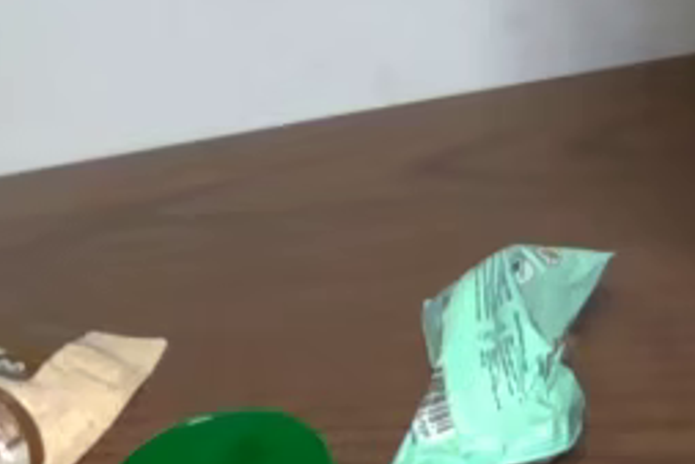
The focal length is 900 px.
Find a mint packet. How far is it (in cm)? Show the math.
Position in the image: (498, 410)
Opposite edges: (430, 360), (578, 386)
Apparent size = sqrt((578 - 430)^2 + (386 - 360)^2) = 150 px
Physical size ≈ 5.0 cm
Distance from the camera = focal length * physical size / apparent size = 900 * 5.0 / 150 = 30.0 cm
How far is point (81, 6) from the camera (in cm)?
60.8
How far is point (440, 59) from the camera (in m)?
0.60
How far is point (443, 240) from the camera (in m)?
0.46
